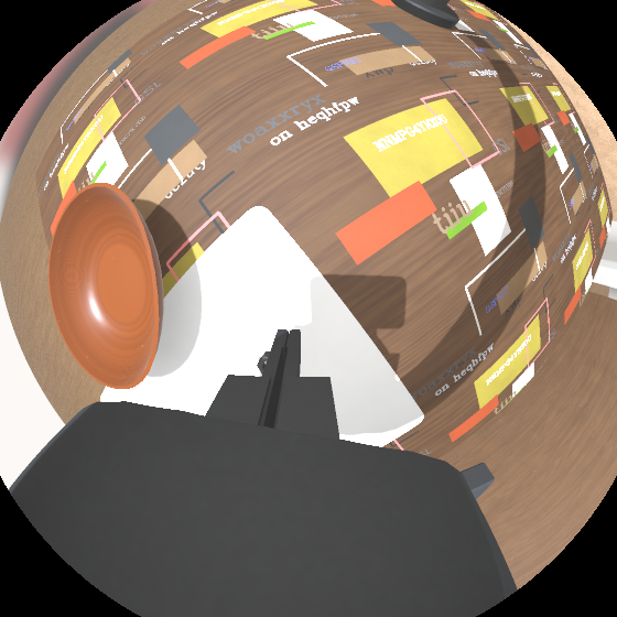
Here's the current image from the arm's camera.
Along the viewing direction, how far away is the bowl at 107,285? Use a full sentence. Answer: From the viewpoint of this photo, the bowl at 107,285 is 13.3 cm away.
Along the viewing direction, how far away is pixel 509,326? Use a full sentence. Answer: From the viewpoint of this photo, pixel 509,326 is 15.0 cm away.
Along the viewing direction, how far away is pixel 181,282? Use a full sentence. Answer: From the viewpoint of this photo, pixel 181,282 is 13.8 cm away.
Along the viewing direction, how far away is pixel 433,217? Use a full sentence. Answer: From the viewpoint of this photo, pixel 433,217 is 12.8 cm away.
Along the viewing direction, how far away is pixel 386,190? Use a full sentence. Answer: From the viewpoint of this photo, pixel 386,190 is 12.4 cm away.
